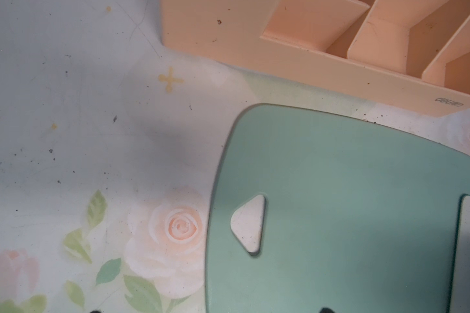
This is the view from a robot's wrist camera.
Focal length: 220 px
Prompt: Which way should you move, and how far in each direction, so you point directly at the peach file organizer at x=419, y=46?
A) 20.3 centimeters right; 10.2 centimeters down
B) 20.3 centimeters right; 10.2 centimeters up
C) 20.3 centimeters left; 10.2 centimeters down
D) 20.3 centimeters left; 10.2 centimeters up
Response: B) 20.3 centimeters right; 10.2 centimeters up

Prompt: fingertips to the green board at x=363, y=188, forward component along the approach axis only?
A) 23.8 centimeters
B) 15.0 centimeters
C) 38.0 centimeters
Response: B) 15.0 centimeters

Prompt: Give the along-axis distance from the fingertip plane to the peach file organizer.
A) 9.2 centimeters
B) 18.5 centimeters
Response: B) 18.5 centimeters

Prompt: For alignment with the green board, is a rightward move of the end effector required?
A) Yes
B) No
Response: A) Yes

